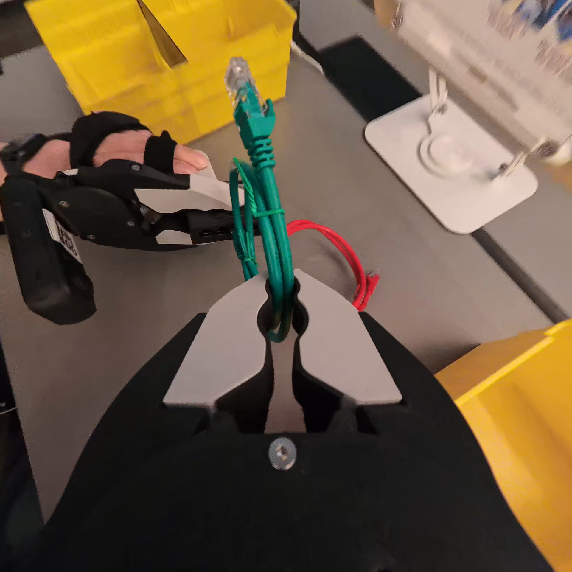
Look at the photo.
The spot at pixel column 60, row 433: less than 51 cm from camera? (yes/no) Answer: yes
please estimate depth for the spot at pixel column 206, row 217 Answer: 21.4 cm
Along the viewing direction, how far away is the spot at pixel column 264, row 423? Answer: 25.7 cm
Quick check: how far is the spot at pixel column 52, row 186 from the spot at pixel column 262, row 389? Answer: 21.3 cm
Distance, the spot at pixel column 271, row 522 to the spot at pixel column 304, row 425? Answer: 24.4 cm
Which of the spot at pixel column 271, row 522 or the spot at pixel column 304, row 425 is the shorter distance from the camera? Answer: the spot at pixel column 271, row 522
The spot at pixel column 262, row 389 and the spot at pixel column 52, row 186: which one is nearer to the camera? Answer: the spot at pixel column 262, row 389
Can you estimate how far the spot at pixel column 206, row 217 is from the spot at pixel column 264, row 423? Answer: 21.8 cm
